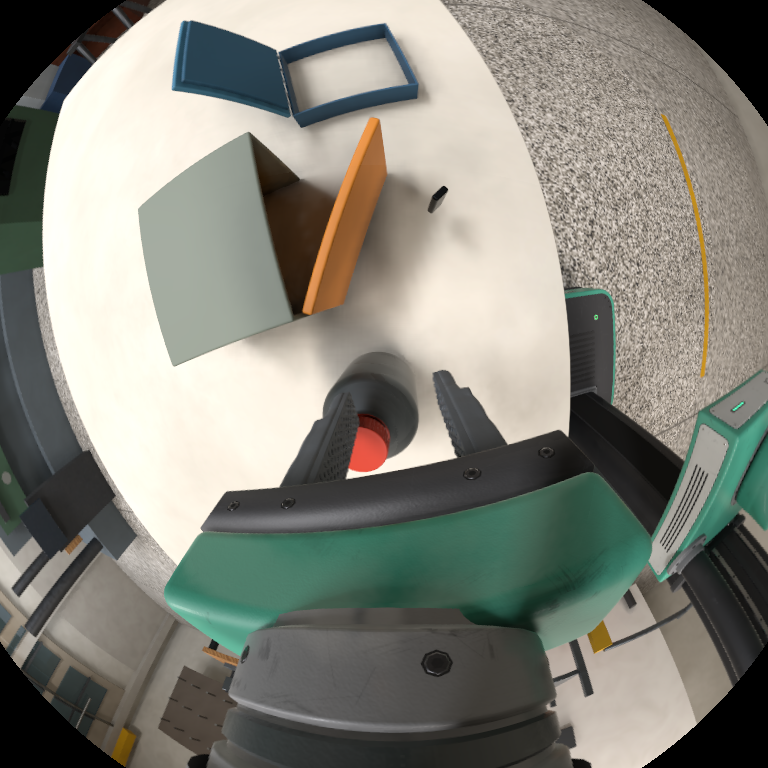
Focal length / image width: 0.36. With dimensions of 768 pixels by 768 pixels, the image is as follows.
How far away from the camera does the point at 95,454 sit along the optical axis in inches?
62.42

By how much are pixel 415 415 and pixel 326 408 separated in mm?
75

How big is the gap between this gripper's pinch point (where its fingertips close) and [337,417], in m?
0.050

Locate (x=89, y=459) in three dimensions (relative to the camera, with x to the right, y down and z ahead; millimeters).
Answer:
(-2883, 739, 1552)

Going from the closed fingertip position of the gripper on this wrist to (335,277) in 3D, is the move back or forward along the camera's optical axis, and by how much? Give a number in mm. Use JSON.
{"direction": "forward", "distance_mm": 26}

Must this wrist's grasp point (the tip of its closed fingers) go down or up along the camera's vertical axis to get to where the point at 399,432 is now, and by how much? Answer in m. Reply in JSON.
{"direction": "down", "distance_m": 0.030}

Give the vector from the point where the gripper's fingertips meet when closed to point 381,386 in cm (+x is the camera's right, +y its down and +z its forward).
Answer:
(-0.9, -0.8, 3.5)

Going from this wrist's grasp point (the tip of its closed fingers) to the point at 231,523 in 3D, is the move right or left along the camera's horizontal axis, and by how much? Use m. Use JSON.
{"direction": "left", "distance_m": 0.051}

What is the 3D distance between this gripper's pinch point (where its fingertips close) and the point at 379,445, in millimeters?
36

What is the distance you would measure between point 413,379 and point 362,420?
99mm

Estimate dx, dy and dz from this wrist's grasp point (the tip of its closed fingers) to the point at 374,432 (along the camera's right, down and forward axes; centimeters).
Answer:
(-1.4, 2.4, 0.4)

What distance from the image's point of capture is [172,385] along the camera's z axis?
13.32 inches

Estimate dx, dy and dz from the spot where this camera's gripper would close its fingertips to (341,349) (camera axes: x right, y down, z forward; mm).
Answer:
(-54, -48, 121)

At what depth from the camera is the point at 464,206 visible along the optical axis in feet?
0.804

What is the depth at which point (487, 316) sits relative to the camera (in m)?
0.284

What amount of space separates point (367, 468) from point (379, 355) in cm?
12.3

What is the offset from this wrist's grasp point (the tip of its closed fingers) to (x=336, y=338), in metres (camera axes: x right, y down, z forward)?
(-0.060, -0.060, 0.117)

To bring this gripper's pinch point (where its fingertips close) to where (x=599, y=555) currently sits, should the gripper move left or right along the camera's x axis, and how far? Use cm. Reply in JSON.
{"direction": "right", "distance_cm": 3.0}

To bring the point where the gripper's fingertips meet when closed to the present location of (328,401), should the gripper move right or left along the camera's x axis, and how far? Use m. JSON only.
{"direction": "left", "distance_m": 0.054}

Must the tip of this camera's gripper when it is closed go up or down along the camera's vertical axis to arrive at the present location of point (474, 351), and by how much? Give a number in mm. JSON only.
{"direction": "up", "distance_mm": 46}
